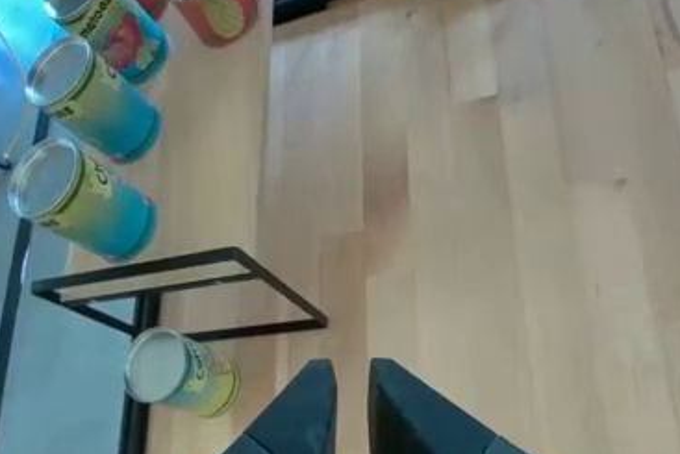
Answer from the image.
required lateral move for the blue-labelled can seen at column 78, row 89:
left
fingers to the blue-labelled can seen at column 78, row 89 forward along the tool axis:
40.6 cm
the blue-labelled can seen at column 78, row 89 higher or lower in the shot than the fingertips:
higher
